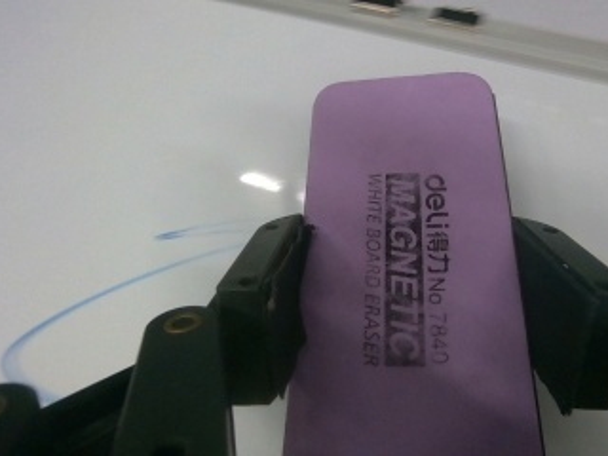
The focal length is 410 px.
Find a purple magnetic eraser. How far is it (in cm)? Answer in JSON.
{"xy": [411, 386], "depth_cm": 7.5}
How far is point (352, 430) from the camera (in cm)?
7.4
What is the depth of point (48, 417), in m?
0.055
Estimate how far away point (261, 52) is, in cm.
16.6
